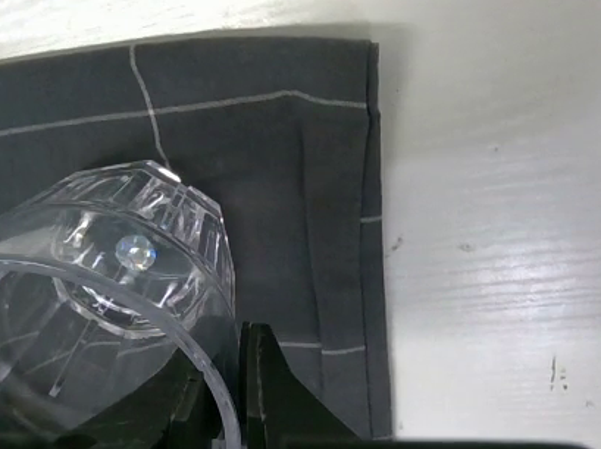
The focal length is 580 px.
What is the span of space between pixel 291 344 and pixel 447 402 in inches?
2.37

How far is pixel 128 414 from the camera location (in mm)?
83

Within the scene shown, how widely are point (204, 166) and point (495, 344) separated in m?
0.11

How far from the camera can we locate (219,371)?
119mm

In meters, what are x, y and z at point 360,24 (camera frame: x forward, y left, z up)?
(0.161, -0.016, 0.054)

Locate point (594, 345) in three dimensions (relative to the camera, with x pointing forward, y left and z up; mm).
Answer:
(193, -96, -40)

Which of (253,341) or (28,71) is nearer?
(253,341)

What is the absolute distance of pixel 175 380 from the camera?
0.10 meters

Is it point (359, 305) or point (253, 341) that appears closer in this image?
point (253, 341)

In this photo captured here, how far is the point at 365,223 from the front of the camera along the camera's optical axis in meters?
0.18

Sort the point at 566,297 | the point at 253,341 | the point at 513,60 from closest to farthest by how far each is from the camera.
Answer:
the point at 253,341 < the point at 513,60 < the point at 566,297

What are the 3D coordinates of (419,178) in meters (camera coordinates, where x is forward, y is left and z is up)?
(0.177, -0.035, 0.014)

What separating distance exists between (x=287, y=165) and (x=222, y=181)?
2.1 centimetres

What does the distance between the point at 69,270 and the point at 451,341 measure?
13.4 centimetres

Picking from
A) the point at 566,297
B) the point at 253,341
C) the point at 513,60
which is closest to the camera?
the point at 253,341

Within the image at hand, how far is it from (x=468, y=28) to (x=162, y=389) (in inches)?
4.84

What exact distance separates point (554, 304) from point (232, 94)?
4.74 inches

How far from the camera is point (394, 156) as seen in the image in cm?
17.5

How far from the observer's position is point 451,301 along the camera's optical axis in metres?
0.19

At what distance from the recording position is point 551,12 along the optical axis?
0.16 metres

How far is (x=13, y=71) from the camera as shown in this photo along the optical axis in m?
0.17

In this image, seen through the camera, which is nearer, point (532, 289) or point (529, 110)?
point (529, 110)

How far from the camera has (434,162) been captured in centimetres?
17.4
